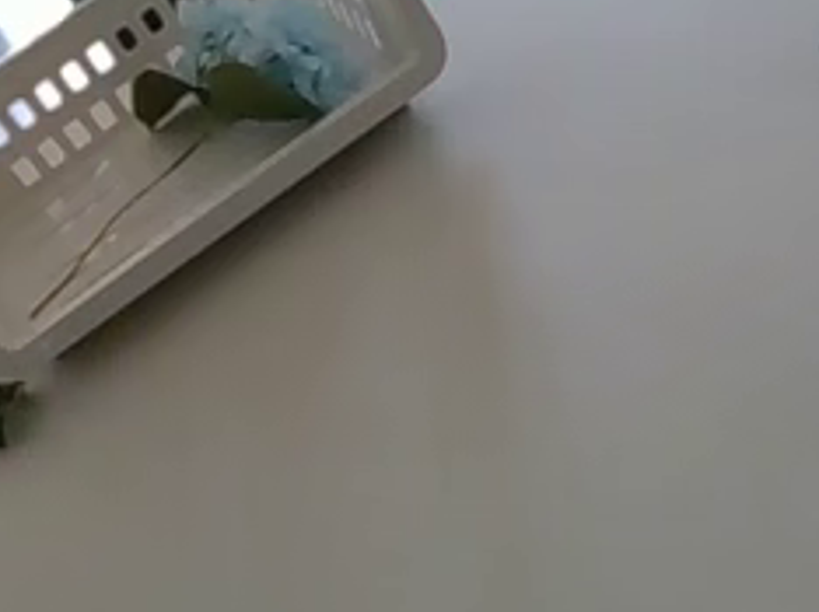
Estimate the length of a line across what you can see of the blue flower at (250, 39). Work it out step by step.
True size ≈ 13.0 cm
Endpoints: (183, 26), (358, 62)
Size in pixels = √((358 − 183)² + (62 − 26)²) = 179 px
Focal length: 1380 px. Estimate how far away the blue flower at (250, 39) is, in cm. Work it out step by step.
Distance from the camera = focal length × true size ÷ size in pixels = 1380 × 13.0 ÷ 179 = 100.2 cm
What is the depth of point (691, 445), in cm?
58.9
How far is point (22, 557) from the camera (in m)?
0.771
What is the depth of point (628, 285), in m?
0.684
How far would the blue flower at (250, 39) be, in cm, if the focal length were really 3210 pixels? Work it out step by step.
Distance from the camera = focal length × true size ÷ size in pixels = 3210 × 13.0 ÷ 179 = 233.1 cm
